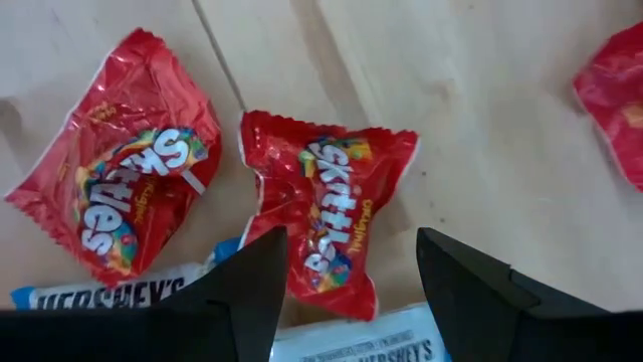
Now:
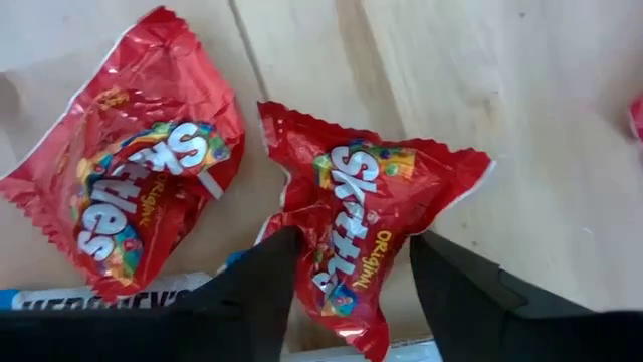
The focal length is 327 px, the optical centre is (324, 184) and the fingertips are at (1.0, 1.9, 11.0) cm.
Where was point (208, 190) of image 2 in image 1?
[192, 187]
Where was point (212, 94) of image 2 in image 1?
[189, 102]
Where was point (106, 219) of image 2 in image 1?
[105, 218]
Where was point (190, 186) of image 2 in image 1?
[177, 185]
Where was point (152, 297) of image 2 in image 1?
[151, 286]
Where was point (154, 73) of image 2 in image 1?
[137, 88]
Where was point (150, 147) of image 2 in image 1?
[138, 153]
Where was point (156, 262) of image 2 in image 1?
[151, 253]
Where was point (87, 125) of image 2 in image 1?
[82, 138]
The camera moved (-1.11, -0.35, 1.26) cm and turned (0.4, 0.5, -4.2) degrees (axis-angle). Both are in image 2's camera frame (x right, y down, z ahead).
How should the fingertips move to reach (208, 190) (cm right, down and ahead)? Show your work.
In image 1: (192, 187)
Lens distortion: small
Without the rotation = (192, 187) rotated by (-0.4, -0.5, 4.2) degrees = (189, 179)
Disparity in x = 189 - 208 = -19 px
Pixels from centre = 189 - 324 = -135 px
Depth = (focal length · move right - pixels from centre · move ahead) / disparity = (327 · (-1.11) - (-135) · 1.26) / (-19) = (-362.97 - (-170.1)) / (-19) = -192.87 / (-19) = 10.2 cm
Right of the camera = (x - centre x) · depth / focal length = (208 - 324) · 10.2 / 327 = -3.6 cm
Down from the camera = (y - centre y) · depth / focal length = (190 - 184) · 10.2 / 327 = 0.2 cm
Offset = (right, down, depth) - fingertips = (-3.6, 0.2, 10.2) - (1.0, 1.9, 11.0) = (-4.6, -1.7, -0.8) cm
Between the fingers? no
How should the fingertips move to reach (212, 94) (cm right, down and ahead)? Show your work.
In image 1: (189, 102)
Lens distortion: small
Without the rotation = (189, 102) rotated by (-0.4, -0.5, 4.2) degrees = (192, 94)
Disparity in x = 192 - 212 = -20 px
Pixels from centre = 192 - 324 = -132 px
Depth = (focal length · move right - pixels from centre · move ahead) / disparity = (327 · (-1.11) - (-132) · 1.26) / (-20) = (-362.97 - (-166.32)) / (-20) = -196.65 / (-20) = 9.8 cm
Right of the camera = (x - centre x) · depth / focal length = (212 - 324) · 9.8 / 327 = -3.4 cm
Down from the camera = (y - centre y) · depth / focal length = (94 - 184) · 9.8 / 327 = -2.7 cm
Offset = (right, down, depth) - fingertips = (-3.4, -2.7, 9.8) - (1.0, 1.9, 11.0) = (-4.4, -4.6, -1.2) cm
Between the fingers? no
